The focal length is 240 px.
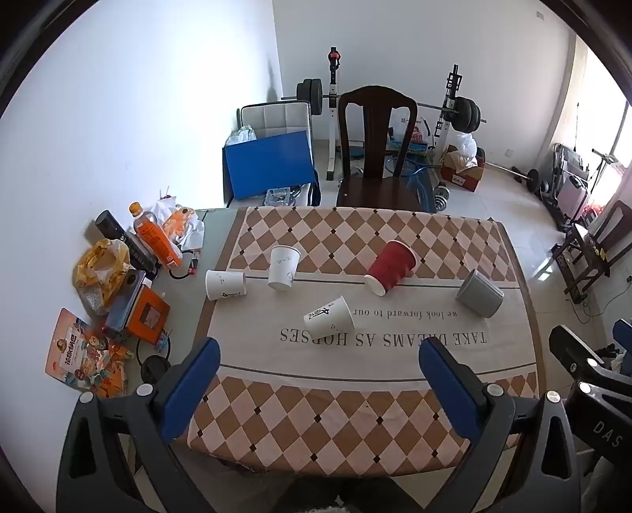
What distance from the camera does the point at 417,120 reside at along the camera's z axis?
66.11 inches

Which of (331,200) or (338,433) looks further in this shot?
(331,200)

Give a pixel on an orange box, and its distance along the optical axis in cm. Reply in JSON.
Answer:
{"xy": [144, 316], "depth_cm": 45.9}

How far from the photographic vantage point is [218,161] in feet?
3.465

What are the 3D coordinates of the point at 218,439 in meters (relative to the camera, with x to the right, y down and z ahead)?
(-0.207, 0.361, 0.379)

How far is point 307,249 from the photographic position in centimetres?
64.6

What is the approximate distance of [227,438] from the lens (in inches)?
15.05

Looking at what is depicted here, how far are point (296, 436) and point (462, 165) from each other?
2.275 metres

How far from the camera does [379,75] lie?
1.618 meters

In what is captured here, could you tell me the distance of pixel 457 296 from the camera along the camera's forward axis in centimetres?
51.4

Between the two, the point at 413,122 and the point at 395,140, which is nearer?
the point at 413,122

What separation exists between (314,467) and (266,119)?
1.514 m

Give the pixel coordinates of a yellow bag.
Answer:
(101, 264)

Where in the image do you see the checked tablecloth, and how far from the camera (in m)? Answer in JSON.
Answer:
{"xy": [356, 414], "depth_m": 0.411}

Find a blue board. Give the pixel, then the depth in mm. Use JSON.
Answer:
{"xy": [271, 163], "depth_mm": 1166}

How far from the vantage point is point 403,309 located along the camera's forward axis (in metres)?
0.533

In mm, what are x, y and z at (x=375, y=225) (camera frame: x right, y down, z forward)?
(169, -121, 682)

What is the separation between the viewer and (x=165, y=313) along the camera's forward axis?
1.769 feet

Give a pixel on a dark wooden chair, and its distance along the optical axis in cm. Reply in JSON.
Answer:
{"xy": [377, 157], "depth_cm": 124.7}

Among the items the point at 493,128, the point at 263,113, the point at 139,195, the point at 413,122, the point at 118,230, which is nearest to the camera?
the point at 118,230

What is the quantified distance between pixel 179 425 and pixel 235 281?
1.601ft

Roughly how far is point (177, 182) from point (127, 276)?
0.456 metres

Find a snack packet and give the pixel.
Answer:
(85, 355)
